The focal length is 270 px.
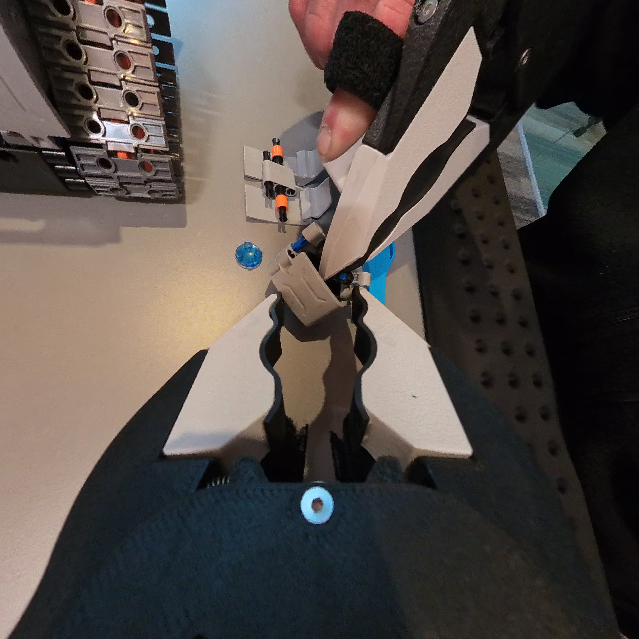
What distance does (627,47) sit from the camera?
20.8cm

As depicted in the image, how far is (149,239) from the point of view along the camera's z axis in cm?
15.2

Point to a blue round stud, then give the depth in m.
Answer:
(248, 255), 0.162 m

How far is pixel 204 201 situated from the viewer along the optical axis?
0.168 m

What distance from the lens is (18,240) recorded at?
0.433ft

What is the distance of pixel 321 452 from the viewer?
0.150 metres

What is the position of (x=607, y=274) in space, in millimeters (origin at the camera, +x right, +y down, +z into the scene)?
(198, -31, 184)

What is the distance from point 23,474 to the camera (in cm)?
11.1

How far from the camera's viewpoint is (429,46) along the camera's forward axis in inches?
3.09

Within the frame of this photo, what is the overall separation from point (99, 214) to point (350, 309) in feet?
0.506

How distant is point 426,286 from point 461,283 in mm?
23

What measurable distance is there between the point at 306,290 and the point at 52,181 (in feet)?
0.426

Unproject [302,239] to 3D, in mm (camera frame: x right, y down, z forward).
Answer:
(-9, -42, 142)

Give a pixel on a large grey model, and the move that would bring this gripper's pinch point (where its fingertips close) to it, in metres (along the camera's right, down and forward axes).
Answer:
(104, 104), offset (-0.090, -0.074, -0.040)

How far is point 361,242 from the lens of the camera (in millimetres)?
125

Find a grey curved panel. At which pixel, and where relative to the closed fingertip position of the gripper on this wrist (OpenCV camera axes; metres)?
(306, 289), offset (-0.007, 0.000, -0.017)

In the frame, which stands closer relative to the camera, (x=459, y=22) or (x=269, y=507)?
(x=269, y=507)

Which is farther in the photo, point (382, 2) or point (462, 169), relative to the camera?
point (462, 169)

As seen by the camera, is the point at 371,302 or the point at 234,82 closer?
the point at 371,302

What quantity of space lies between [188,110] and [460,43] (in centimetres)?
17.3
